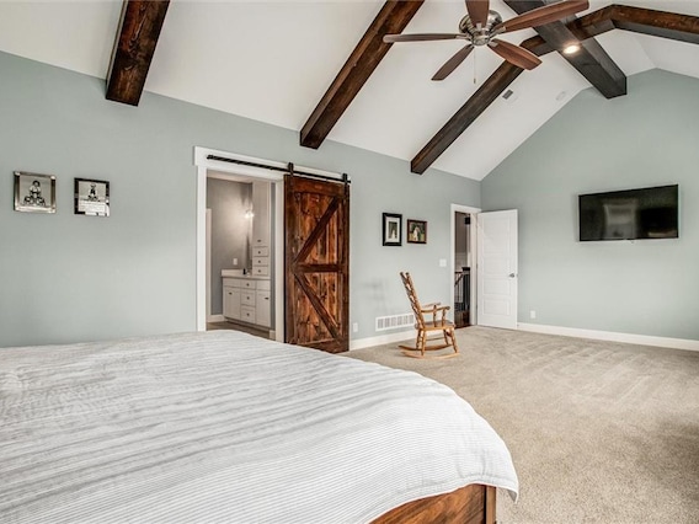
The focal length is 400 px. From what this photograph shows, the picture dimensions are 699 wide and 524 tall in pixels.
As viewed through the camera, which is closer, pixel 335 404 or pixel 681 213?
pixel 335 404

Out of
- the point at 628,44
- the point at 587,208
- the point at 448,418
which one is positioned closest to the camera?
the point at 448,418

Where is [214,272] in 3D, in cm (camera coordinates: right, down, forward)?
(-260, 20, 783)

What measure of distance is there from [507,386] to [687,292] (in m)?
3.40

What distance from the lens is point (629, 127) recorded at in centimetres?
550

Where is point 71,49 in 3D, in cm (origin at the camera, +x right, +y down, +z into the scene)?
(-213, -163, 314)

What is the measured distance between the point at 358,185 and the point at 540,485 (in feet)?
13.3

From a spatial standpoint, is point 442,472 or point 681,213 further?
point 681,213

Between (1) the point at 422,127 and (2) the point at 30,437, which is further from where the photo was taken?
(1) the point at 422,127

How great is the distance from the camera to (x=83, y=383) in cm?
140

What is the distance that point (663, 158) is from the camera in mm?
5193

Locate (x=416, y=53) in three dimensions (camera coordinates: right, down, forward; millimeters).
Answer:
(730, -2261, 4286)

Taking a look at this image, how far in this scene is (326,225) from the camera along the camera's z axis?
4.91 m

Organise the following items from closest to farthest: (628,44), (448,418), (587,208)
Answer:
(448,418) < (628,44) < (587,208)

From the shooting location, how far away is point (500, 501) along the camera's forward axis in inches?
74.6

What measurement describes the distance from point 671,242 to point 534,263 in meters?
1.85

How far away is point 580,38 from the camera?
169 inches

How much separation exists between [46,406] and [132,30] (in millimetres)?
2813

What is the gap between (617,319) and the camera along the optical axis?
5581 millimetres

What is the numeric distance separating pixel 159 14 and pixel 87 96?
101 cm

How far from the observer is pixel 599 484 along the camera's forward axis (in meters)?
1.97

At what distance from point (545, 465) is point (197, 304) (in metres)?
3.16

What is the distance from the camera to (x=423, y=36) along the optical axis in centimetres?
297
